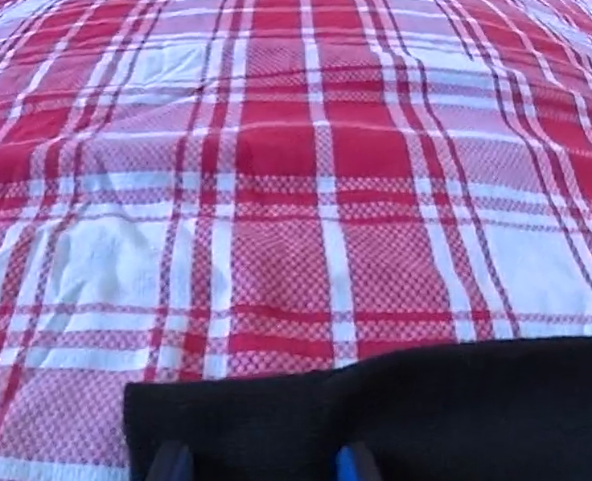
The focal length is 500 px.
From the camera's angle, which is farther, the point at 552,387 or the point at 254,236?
the point at 254,236

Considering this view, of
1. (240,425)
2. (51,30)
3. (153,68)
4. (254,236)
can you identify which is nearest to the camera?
(240,425)

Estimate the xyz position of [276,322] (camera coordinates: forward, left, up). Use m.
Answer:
(0.145, 0.006, -0.024)

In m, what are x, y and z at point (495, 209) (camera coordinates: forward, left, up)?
(0.188, -0.080, 0.015)

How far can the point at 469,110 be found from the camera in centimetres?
23.8

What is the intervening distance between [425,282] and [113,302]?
3.98 inches

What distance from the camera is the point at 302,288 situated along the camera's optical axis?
15.4 centimetres

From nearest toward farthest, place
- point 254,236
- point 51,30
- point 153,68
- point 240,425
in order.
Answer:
point 240,425 → point 254,236 → point 153,68 → point 51,30

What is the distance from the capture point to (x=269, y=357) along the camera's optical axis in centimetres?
13.6

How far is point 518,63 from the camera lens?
288 mm

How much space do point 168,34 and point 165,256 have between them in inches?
7.51

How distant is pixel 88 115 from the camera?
0.720ft

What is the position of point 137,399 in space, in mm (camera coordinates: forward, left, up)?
(115, 40, -39)

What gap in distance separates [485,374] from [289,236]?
7.9cm

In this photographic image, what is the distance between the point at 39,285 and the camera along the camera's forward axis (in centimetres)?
14.8

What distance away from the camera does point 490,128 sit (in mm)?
229

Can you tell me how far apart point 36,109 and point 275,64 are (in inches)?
5.01

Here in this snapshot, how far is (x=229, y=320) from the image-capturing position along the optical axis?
0.144 m

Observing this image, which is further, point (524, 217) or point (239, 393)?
point (524, 217)

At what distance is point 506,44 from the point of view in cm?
30.9

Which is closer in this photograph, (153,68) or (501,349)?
(501,349)

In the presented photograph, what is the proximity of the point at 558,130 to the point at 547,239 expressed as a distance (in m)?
0.094

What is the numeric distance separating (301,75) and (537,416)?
0.197 metres
